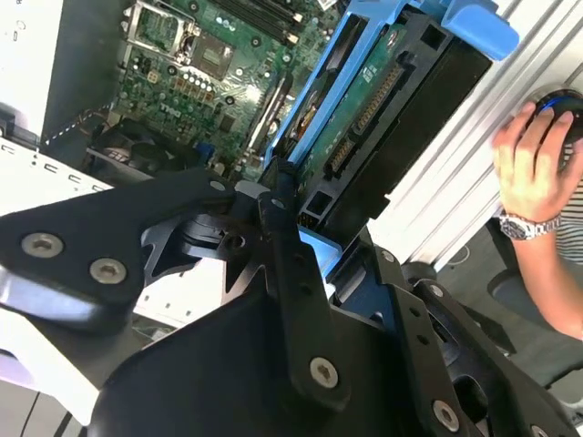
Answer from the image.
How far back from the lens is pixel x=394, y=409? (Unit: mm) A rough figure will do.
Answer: 72
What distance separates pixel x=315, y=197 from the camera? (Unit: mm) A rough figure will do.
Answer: 125
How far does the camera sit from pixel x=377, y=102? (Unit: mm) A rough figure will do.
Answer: 112
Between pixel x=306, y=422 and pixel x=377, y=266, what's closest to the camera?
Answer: pixel x=306, y=422
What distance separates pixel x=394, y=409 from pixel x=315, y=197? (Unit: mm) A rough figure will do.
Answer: 71
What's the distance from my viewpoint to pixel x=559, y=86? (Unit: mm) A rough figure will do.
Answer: 437
